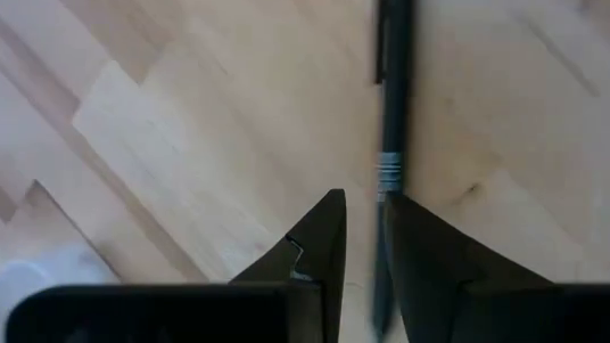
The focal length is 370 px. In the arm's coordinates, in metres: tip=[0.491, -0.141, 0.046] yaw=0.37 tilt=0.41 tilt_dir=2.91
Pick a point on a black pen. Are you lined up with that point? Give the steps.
Black pen: at (394, 2)
Where the gripper would land: (388, 180)
Gap right in the picture ≈ 0.002 m
Gap up in the picture ≈ 0.065 m
Picture right, in the arm's axes = (cos(yaw), sin(yaw)) = (cos(0.37), sin(0.37)) = (0.932, 0.362)
Picture up, in the arm's axes = (-sin(yaw), cos(yaw)) = (-0.362, 0.932)
Move = gap right × picture right + gap up × picture up = 0.002 × (0.932, 0.362) + 0.065 × (-0.362, 0.932) = (-0.022, 0.061) m
Goal = tip + move = (0.491, -0.141) + (-0.022, 0.061) = (0.469, -0.080) m
Distance to move = √((-0.022)² + 0.061²) = 0.065 m
Lined up (within 0.02 m)? 0.065 ≥ 0.02, so no
